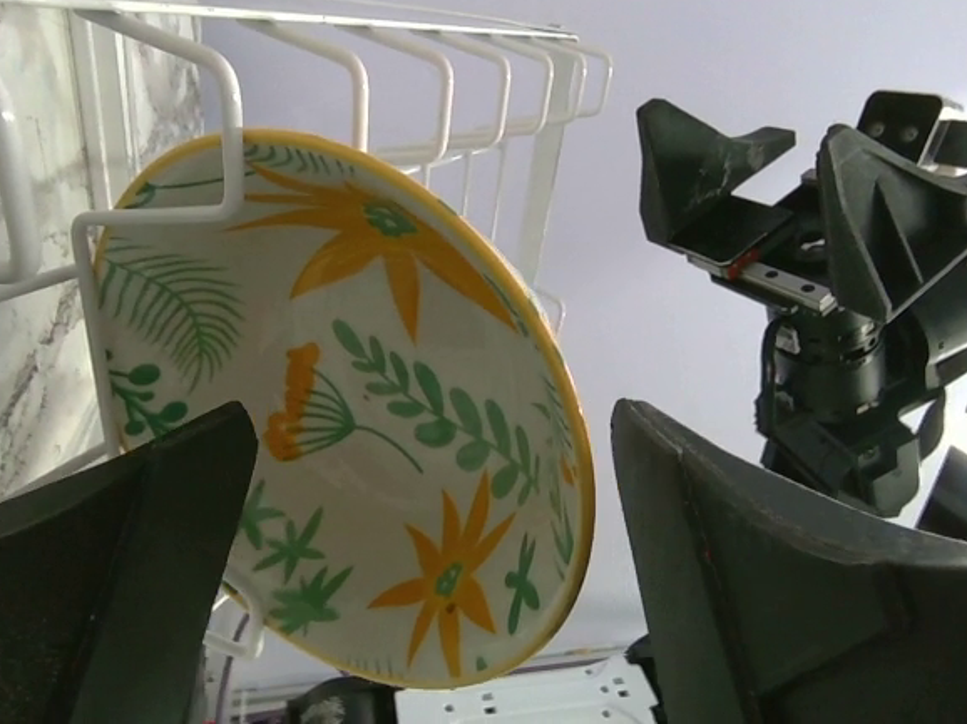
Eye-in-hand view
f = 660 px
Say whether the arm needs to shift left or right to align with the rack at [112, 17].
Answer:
Left, that's it.
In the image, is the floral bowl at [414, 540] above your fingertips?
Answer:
No.
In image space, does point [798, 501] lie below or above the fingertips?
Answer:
In the image, point [798, 501] is below the fingertips.
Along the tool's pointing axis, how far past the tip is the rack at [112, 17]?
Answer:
Approximately 3.4 cm.
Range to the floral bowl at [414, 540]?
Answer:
Estimated at 16.3 cm.
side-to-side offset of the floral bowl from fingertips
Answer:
0.5 cm left, approximately.
